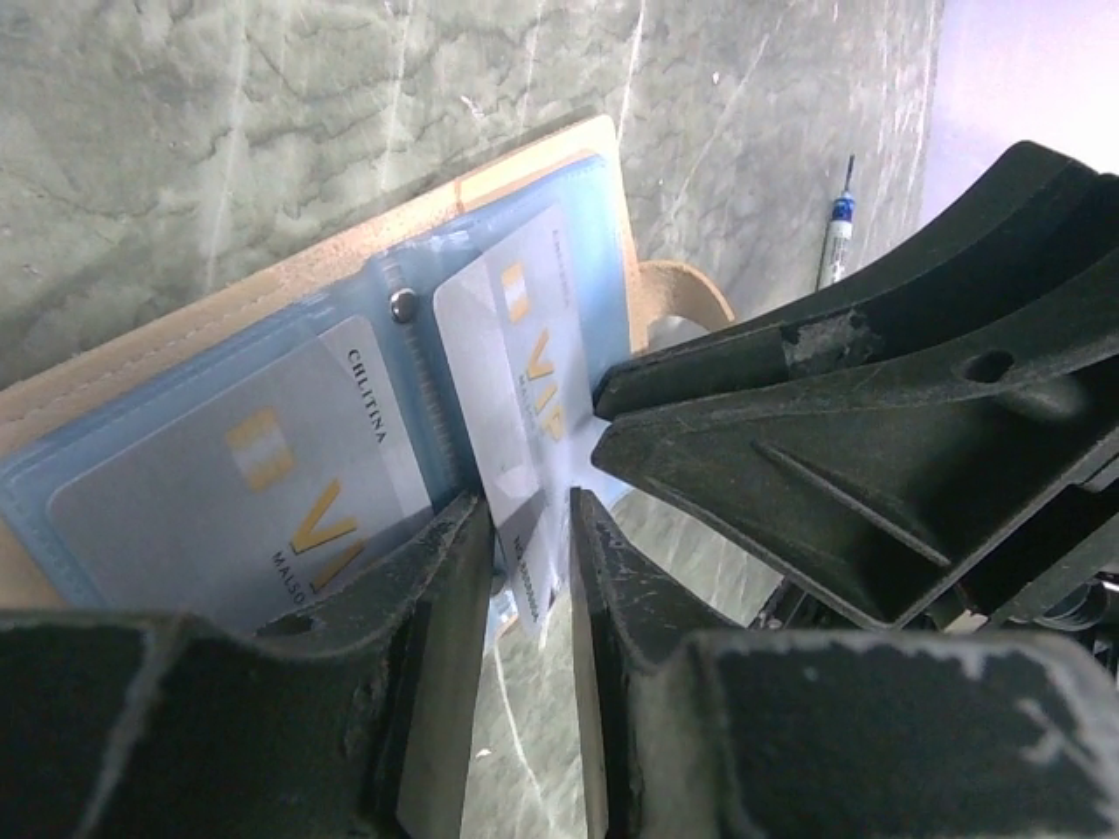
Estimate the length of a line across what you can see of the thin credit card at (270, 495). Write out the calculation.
Real size ≈ 5.3 cm
Opposite edges: (104, 593), (401, 419)
Apparent size = √((401 − 104)² + (593 − 419)²) = 344 px
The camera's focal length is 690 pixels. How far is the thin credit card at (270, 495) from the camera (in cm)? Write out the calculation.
Distance = focal length × real size ÷ apparent size = 690 × 5.3 ÷ 344 = 10.6 cm
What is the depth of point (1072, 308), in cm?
12.6
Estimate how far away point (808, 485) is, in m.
0.155
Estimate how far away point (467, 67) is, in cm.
13.4
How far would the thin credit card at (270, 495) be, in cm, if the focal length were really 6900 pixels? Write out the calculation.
Distance = focal length × real size ÷ apparent size = 6900 × 5.3 ÷ 344 = 106.3 cm
